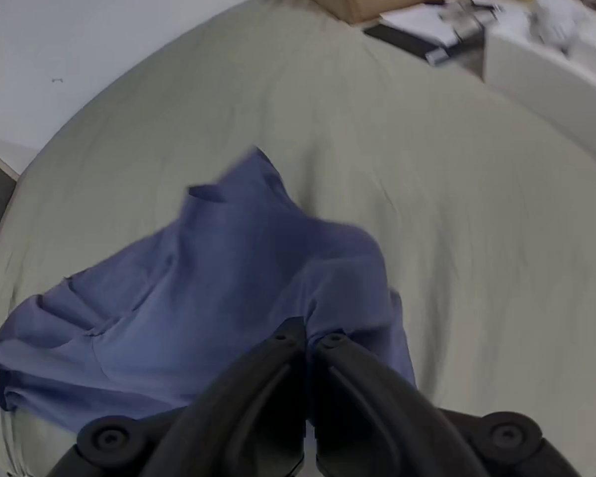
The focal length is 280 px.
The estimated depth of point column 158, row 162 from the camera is 0.34 meters.
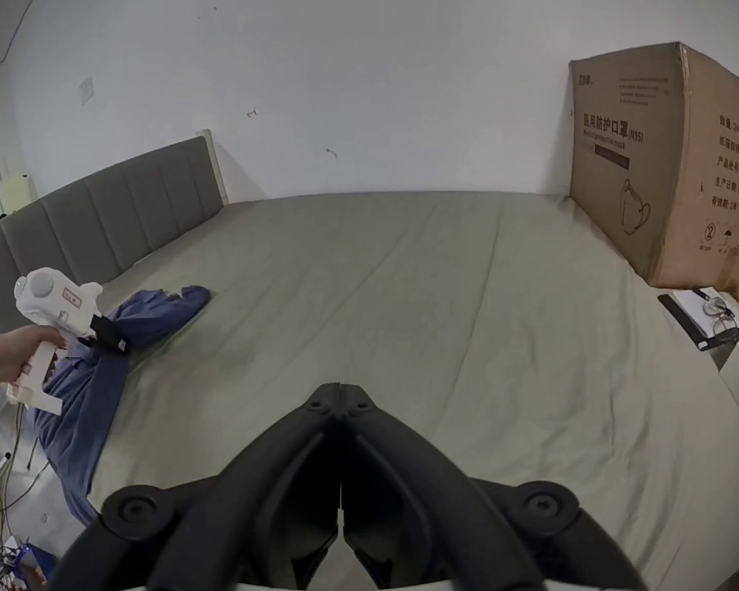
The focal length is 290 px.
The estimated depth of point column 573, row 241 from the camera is 0.63 meters.
